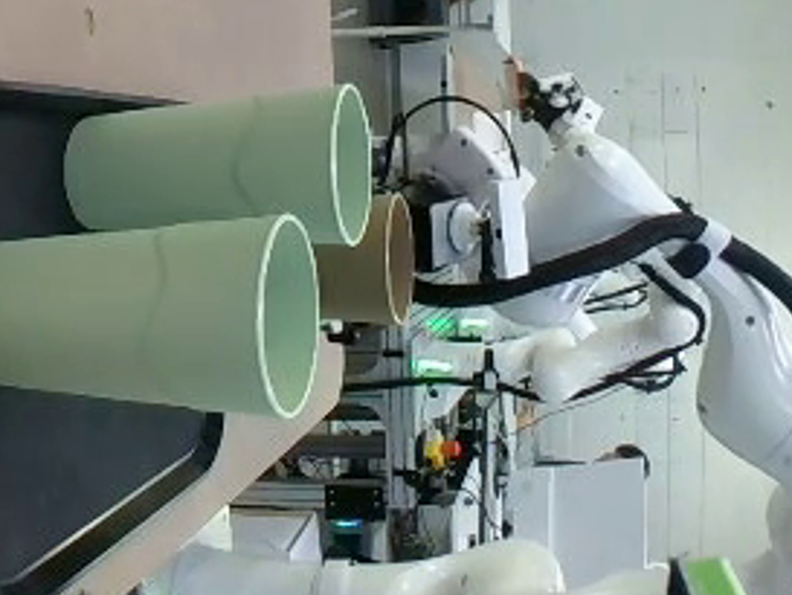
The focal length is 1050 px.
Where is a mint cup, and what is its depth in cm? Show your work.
Position in the image: (198, 312)
Endpoints: (133, 233), (133, 399)
Apparent span = 399 - 233 = 166 px
True span ≈ 7.0 cm
Distance = focal length × true span / apparent span = 1050 × 7.0 / 166 = 44.3 cm
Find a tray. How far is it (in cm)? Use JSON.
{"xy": [50, 477], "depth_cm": 53.3}
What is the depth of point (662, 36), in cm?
502.9
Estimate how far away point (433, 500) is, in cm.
257.8
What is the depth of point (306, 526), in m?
2.38
